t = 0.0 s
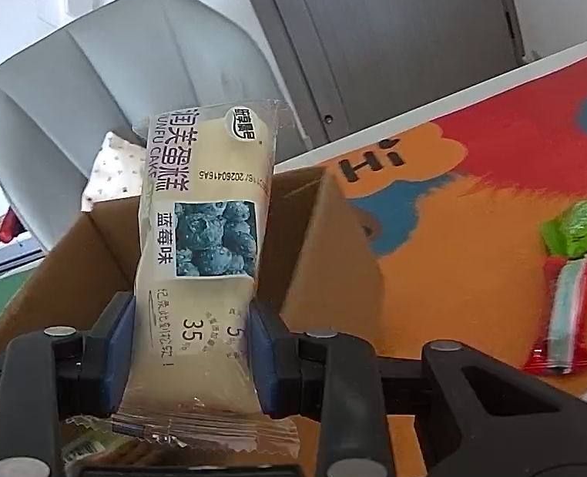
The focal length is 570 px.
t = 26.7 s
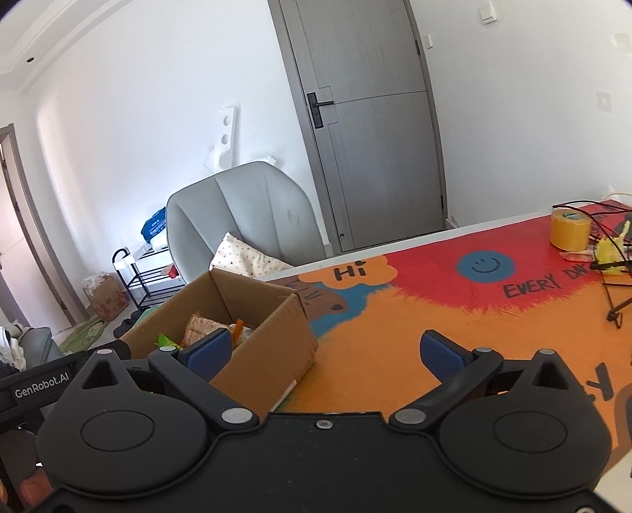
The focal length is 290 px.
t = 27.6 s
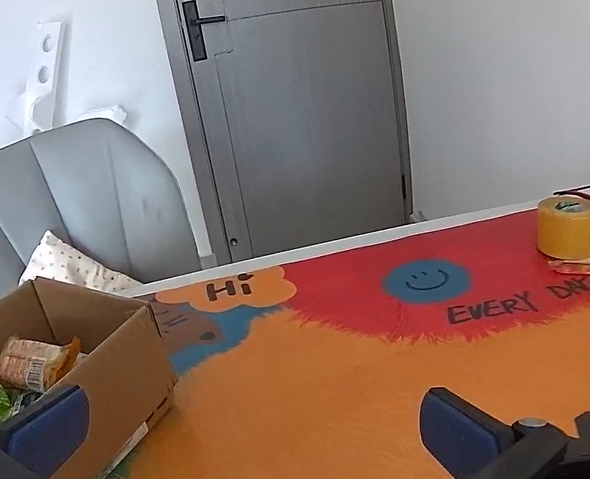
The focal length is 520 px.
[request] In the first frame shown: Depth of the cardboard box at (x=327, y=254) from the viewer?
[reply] 228 millimetres
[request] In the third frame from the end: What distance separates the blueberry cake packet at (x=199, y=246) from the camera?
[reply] 132 millimetres
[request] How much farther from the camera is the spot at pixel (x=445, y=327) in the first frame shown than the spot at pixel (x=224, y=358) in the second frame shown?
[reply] 169 millimetres
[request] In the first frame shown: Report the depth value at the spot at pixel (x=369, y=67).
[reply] 1825 millimetres
